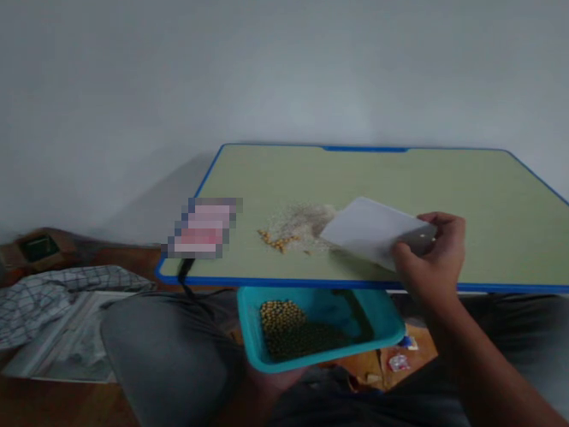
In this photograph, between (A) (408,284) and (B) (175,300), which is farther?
(B) (175,300)

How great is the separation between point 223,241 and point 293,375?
268mm

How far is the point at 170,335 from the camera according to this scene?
40.2 cm

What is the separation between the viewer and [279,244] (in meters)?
0.371

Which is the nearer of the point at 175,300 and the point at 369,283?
the point at 369,283

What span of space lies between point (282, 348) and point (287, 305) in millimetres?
80

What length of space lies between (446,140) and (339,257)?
41.6 centimetres

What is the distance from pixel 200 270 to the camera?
0.342m

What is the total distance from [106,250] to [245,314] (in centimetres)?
122.7

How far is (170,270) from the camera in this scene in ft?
1.114

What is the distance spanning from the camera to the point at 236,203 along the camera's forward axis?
1.459 feet

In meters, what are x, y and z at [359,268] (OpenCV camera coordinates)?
(0.099, 0.099, 0.342)

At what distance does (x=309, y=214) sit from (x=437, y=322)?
246 millimetres

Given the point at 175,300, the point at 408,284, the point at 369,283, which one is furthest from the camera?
the point at 175,300

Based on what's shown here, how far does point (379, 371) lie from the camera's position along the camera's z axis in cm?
76.4

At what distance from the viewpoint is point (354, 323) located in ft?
1.234

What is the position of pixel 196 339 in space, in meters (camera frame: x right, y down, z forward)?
(-0.138, 0.266, 0.408)

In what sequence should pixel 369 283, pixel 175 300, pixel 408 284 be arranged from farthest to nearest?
pixel 175 300 → pixel 369 283 → pixel 408 284

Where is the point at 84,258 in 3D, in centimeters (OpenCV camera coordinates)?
(-82.6, 25.7, 114.9)

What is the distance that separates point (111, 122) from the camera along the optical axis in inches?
31.00

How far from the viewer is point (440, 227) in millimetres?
297

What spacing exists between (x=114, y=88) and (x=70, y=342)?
946mm
